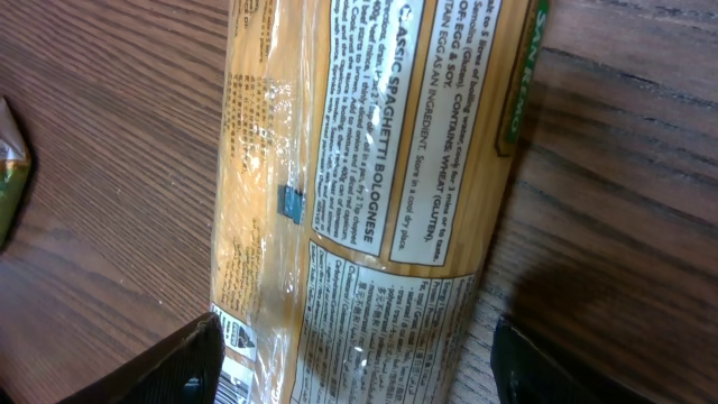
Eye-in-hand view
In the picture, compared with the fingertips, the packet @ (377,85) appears higher.
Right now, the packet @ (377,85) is 62mm from the gripper tips.
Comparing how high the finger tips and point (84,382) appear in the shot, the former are higher.
